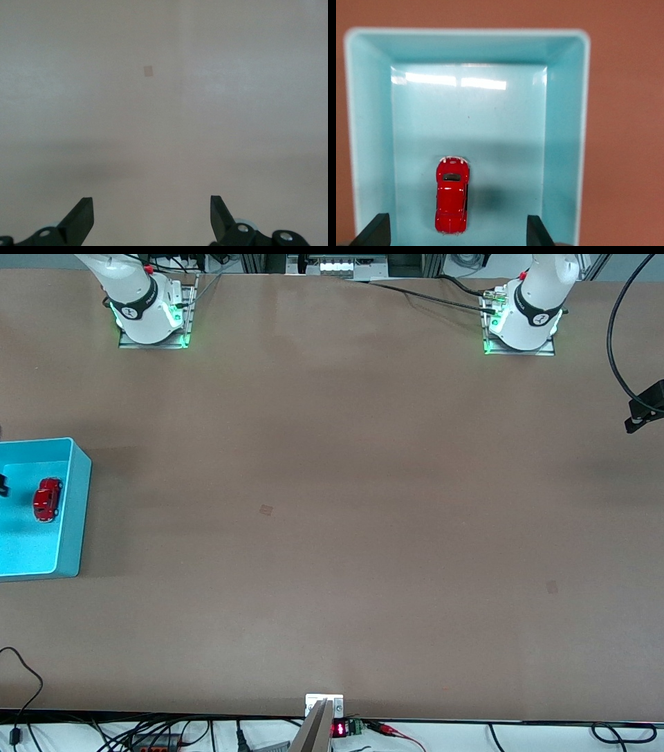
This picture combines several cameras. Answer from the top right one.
Operator: Current distance from fingertips to the toy near (452,192)? Reply in plain English.
Robot: roughly 0.142 m
Operator: gripper to the box near (565,142) move?? left right up down fwd back
Reply in plain English.
Robot: It needs 0.117 m right, 0.040 m up and 0.114 m forward.
